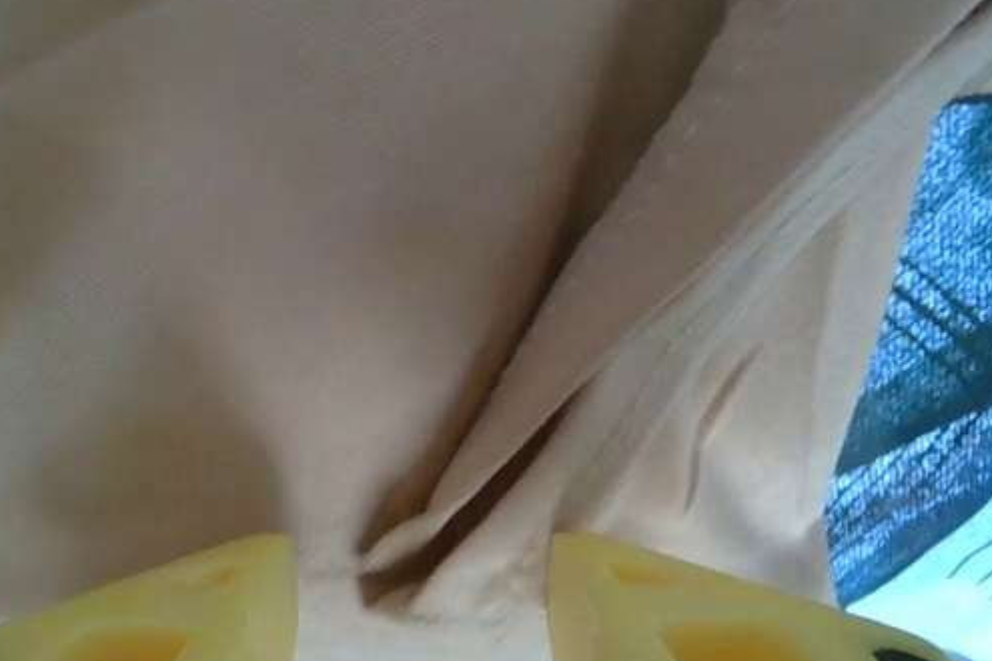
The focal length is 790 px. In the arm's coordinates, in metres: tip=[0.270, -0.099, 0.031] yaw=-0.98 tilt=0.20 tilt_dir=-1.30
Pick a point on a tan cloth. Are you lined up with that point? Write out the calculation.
Tan cloth: pixel (241, 193)
Where the gripper would land: (398, 481)
Gap right in the image ≈ -0.015 m
Gap up in the image ≈ 0.044 m
Image right, in the arm's axes = (cos(yaw), sin(yaw)) = (cos(-0.98), sin(-0.98)) = (0.557, -0.830)
Image up, in the arm's axes = (-sin(yaw), cos(yaw)) = (0.830, 0.557)
Move = gap right × image right + gap up × image up = -0.015 × (0.557, -0.830) + 0.044 × (0.830, 0.557) = (0.028, 0.037) m
Target = tip + move = (0.270, -0.099) + (0.028, 0.037) = (0.298, -0.062) m
Distance to move = √(0.028² + 0.037²) = 0.046 m
Lined up (within 0.02 m)? 0.046 ≥ 0.02, so no
